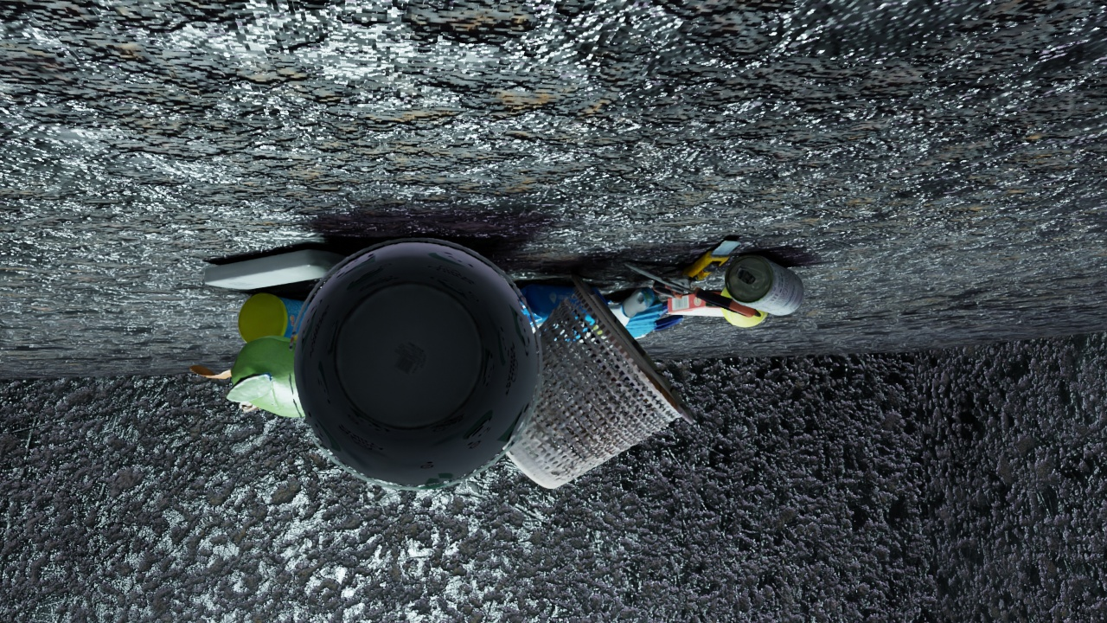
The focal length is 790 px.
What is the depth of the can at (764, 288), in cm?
92.9
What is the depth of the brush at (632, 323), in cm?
111.1
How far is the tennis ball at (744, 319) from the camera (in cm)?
105.1
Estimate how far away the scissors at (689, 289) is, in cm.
96.7
